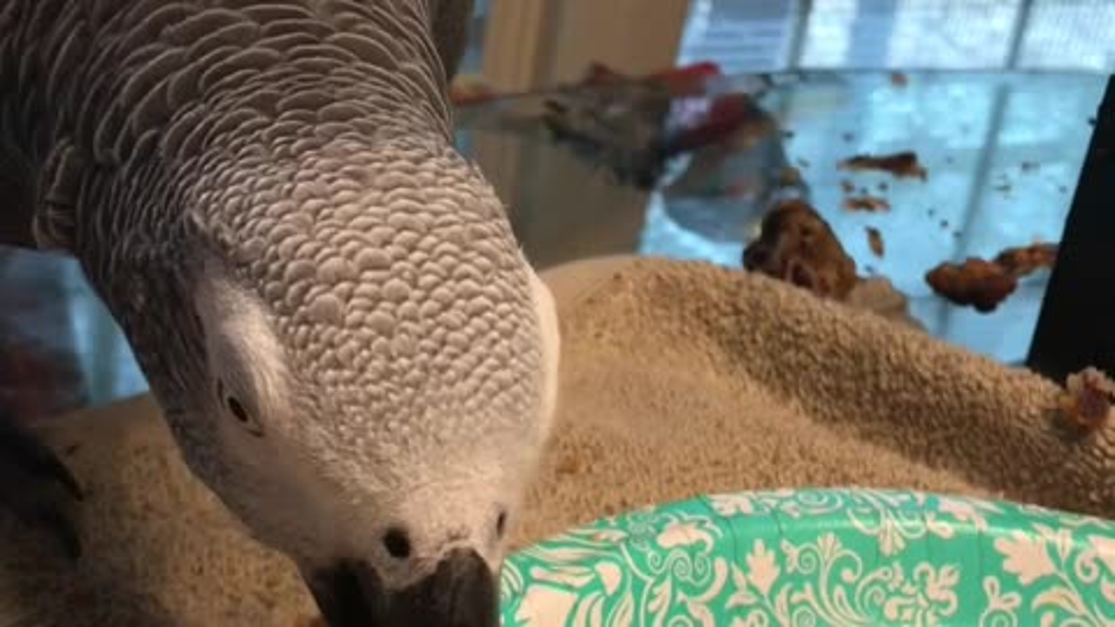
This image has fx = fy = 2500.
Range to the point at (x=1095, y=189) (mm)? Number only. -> 659
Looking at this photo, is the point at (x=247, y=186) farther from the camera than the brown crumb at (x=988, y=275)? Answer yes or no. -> No
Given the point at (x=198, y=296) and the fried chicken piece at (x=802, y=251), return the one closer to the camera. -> point at (x=198, y=296)
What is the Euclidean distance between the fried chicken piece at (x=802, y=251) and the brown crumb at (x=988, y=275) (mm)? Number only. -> 63
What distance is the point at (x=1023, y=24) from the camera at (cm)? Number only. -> 98
